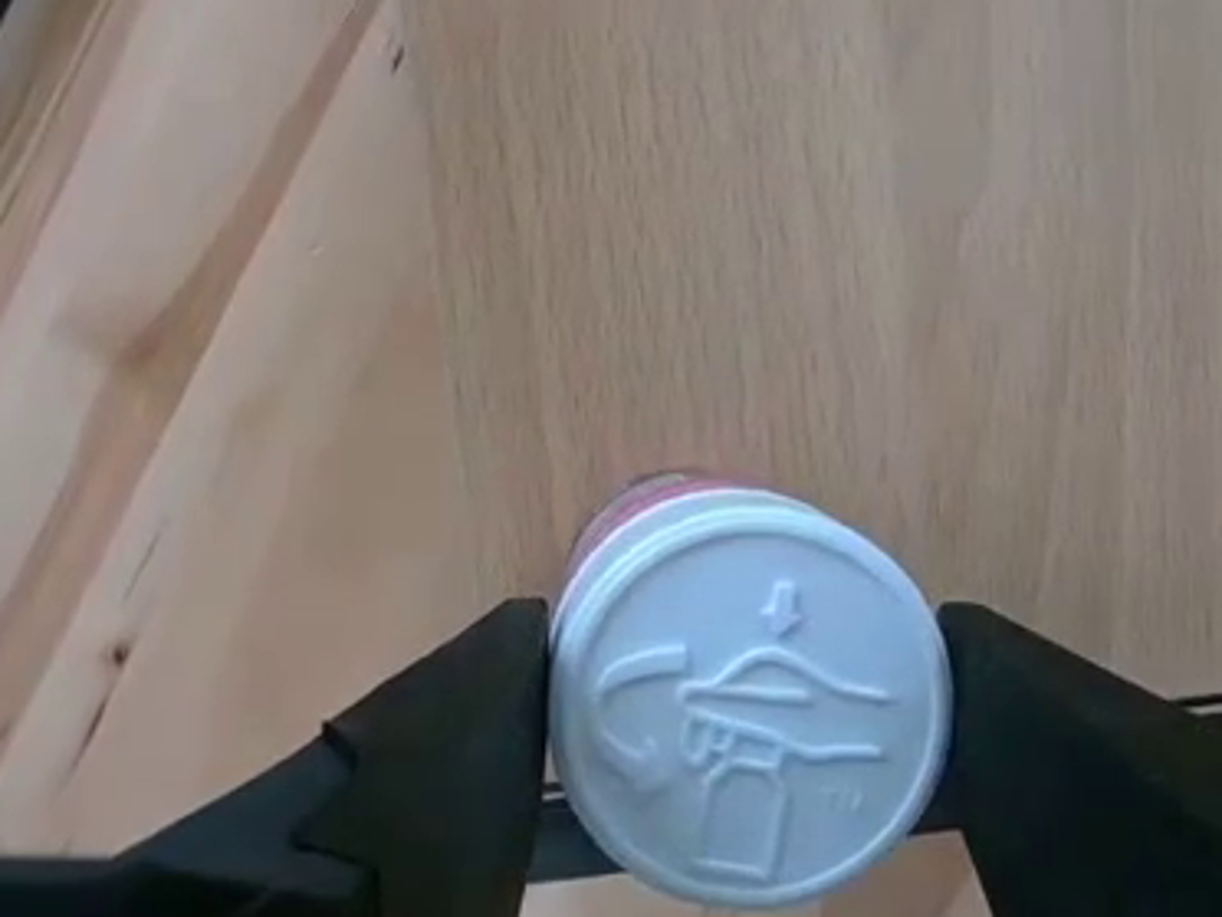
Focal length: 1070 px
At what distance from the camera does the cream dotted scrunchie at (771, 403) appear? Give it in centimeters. The camera can't see the cream dotted scrunchie from here.
